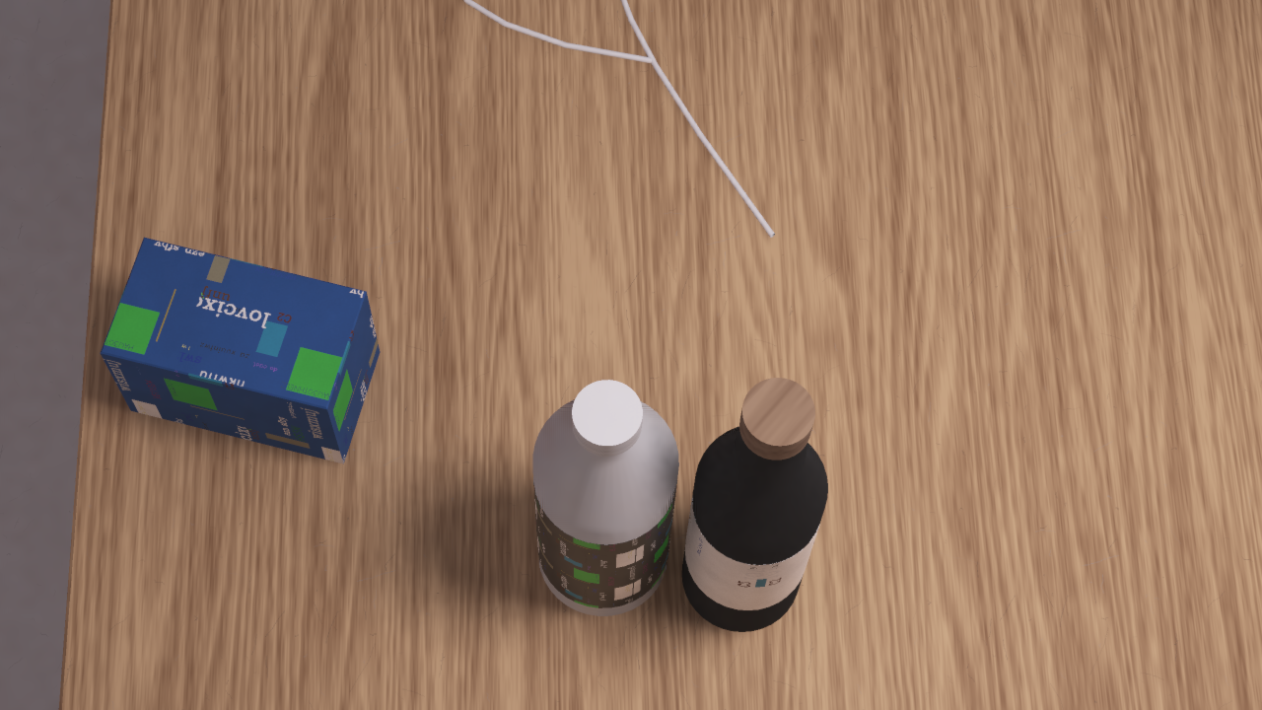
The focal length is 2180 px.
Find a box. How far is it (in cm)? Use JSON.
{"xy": [243, 349], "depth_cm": 106.0}
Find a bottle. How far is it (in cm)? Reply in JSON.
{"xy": [755, 511], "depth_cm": 94.6}
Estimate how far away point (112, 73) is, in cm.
120.7
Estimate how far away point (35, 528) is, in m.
1.96
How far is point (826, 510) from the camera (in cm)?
111.9
